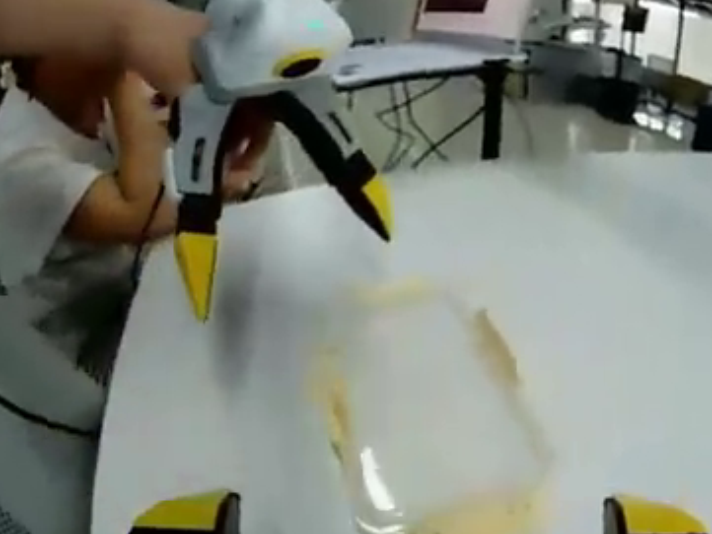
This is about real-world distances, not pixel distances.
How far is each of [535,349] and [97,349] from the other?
0.589 metres

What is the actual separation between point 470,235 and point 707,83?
5334mm

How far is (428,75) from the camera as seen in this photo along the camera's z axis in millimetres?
477

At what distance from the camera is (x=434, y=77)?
0.481 metres

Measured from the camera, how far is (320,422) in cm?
22.8

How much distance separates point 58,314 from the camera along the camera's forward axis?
0.548 m

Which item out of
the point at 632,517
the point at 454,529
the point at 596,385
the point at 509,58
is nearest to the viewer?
the point at 632,517

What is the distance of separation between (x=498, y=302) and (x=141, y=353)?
0.282 metres

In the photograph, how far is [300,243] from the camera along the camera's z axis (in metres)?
0.407

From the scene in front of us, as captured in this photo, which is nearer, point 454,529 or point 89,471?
point 454,529

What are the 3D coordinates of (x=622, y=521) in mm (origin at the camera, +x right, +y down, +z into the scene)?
(65, 63, 74)

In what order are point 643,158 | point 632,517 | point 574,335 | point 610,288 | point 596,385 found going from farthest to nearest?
point 643,158 → point 610,288 → point 574,335 → point 596,385 → point 632,517

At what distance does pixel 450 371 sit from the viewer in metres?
0.248

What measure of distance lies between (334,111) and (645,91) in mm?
5183

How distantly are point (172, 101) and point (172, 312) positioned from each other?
187 millimetres

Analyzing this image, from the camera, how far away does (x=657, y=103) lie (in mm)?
3657

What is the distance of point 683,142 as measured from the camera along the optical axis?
3.293m

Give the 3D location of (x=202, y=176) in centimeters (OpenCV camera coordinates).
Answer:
(-8.6, -5.2, 22.0)

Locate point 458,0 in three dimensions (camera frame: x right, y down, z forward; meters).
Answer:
(0.153, -0.455, 0.588)

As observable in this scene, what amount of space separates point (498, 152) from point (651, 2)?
5.195m

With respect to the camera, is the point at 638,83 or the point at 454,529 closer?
the point at 454,529

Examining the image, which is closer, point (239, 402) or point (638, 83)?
point (239, 402)

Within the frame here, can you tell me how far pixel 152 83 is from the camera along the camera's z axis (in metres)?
0.227
